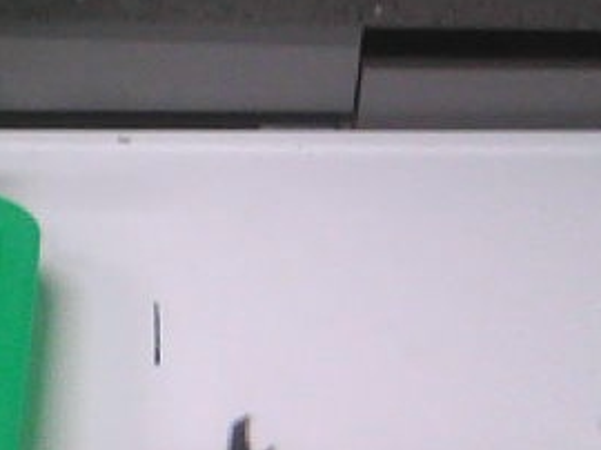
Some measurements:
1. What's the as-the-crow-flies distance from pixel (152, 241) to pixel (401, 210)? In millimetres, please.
Somewhere around 113mm.
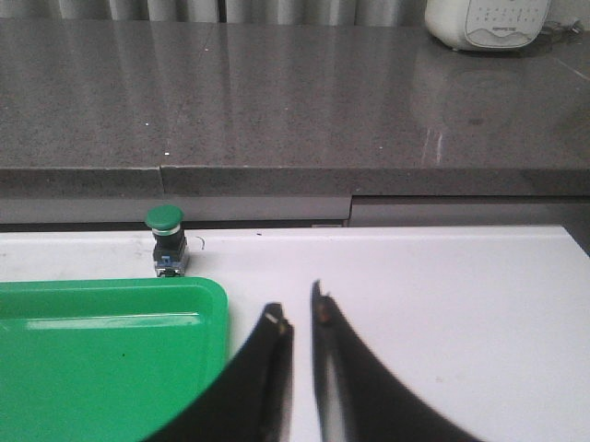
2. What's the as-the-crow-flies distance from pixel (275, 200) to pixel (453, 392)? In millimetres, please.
Somewhere around 285mm.
